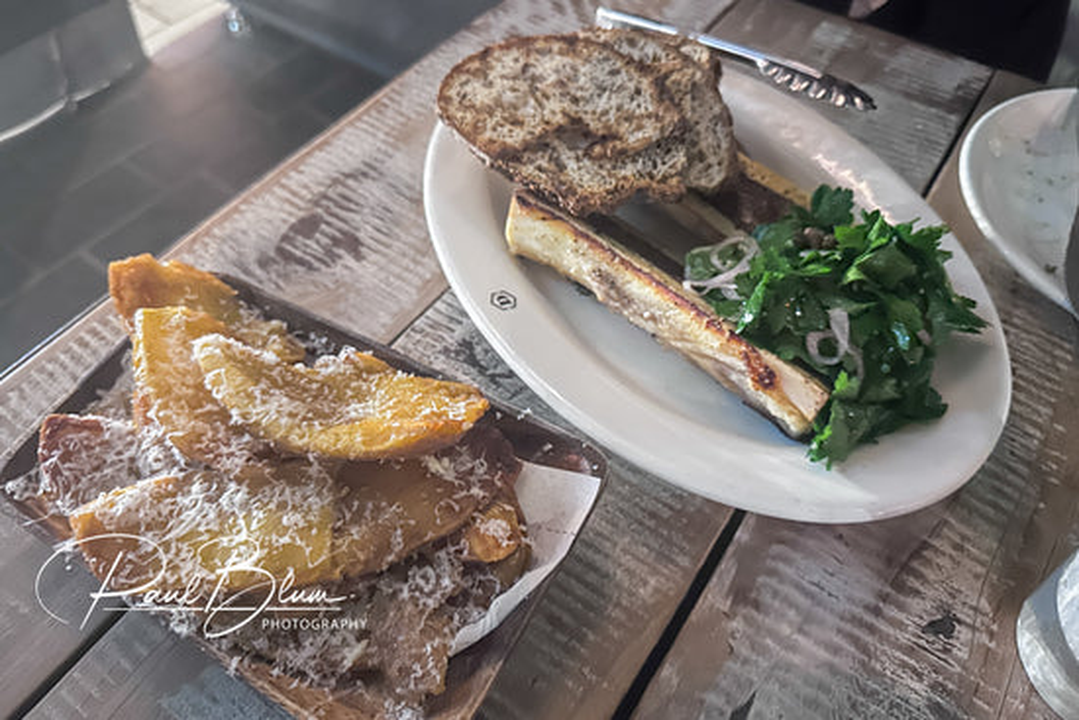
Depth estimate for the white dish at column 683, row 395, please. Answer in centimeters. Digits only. 52.1
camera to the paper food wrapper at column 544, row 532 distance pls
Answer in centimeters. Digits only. 40.9
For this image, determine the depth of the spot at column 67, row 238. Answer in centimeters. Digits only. 57.7
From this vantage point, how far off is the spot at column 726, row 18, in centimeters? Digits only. 80.6
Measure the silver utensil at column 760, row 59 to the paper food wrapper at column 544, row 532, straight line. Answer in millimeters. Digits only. 415
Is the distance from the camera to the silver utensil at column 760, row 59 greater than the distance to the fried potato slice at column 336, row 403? Yes
